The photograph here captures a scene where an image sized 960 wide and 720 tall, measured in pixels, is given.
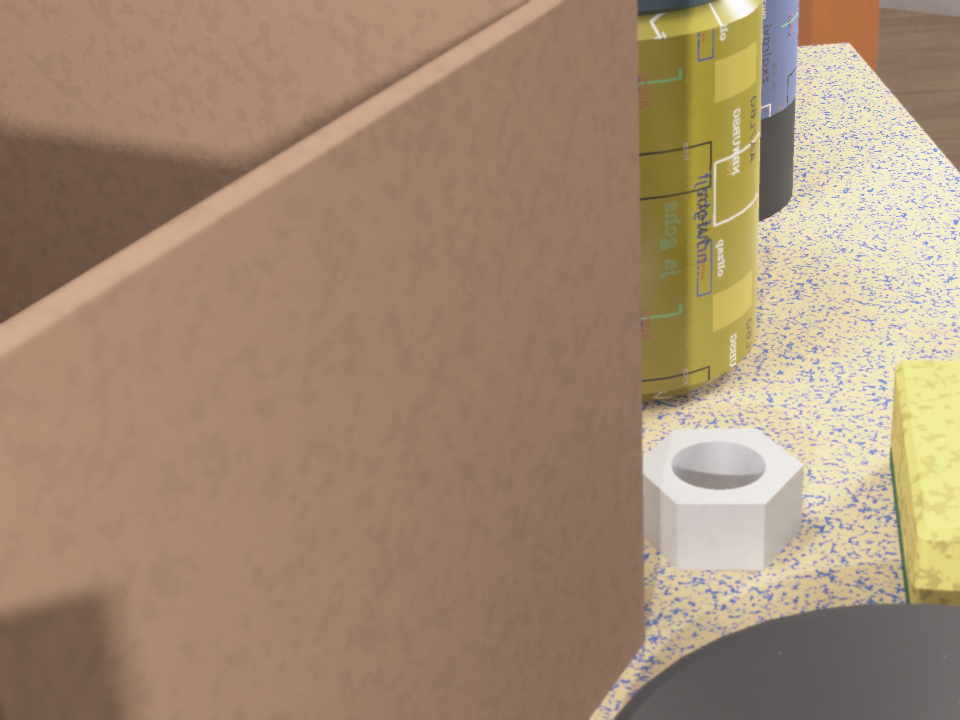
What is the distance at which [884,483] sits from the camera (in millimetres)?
495

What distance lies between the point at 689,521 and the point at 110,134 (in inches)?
6.89

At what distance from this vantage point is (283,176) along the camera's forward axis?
0.852ft

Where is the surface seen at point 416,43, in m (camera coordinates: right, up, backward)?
(-0.014, 0.068, -0.385)

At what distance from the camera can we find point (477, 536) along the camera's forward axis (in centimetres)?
34.0

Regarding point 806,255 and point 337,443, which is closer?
point 337,443

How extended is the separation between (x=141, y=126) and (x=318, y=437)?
17.7 cm

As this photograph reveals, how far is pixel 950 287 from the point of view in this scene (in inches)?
23.74

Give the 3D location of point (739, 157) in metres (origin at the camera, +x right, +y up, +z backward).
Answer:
(0.075, 0.059, -0.518)

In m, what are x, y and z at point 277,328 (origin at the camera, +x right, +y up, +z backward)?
(-0.030, 0.005, -0.265)

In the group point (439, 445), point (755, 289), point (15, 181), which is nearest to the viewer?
point (439, 445)

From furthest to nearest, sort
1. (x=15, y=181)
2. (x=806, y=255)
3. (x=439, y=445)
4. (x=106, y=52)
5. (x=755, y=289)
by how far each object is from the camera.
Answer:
(x=806, y=255)
(x=755, y=289)
(x=15, y=181)
(x=106, y=52)
(x=439, y=445)

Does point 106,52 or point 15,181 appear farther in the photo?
point 15,181

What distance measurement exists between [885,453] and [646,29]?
139 mm

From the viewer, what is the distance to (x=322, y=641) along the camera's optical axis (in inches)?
11.56

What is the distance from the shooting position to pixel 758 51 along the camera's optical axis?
1.690 ft

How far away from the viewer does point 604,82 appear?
1.165 ft

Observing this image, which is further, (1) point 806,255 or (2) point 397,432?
(1) point 806,255

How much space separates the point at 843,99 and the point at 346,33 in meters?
0.43

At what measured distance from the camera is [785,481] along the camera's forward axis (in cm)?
46.0

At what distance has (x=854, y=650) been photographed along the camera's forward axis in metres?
0.40

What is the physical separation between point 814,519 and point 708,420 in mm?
61

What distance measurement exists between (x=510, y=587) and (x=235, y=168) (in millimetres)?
130
